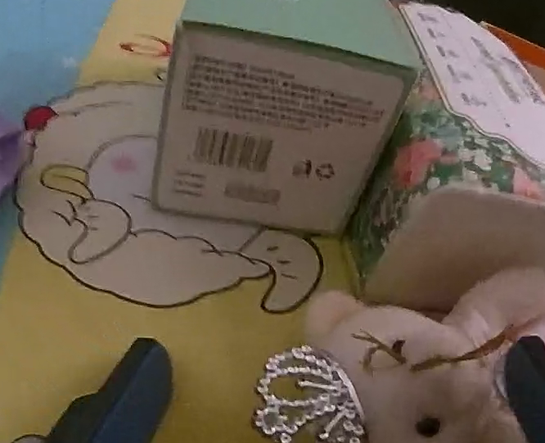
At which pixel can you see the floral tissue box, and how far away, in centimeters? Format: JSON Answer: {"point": [479, 144], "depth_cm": 13}
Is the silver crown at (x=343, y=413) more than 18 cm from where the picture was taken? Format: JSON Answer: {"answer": false}
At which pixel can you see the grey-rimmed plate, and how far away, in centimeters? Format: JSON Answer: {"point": null, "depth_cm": null}
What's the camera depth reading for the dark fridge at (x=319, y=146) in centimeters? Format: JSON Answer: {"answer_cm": null}
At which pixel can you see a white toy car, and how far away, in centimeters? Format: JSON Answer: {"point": null, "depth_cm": null}
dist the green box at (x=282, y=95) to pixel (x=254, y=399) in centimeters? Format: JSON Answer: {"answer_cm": 8}
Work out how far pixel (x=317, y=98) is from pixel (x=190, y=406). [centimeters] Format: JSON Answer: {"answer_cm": 8}
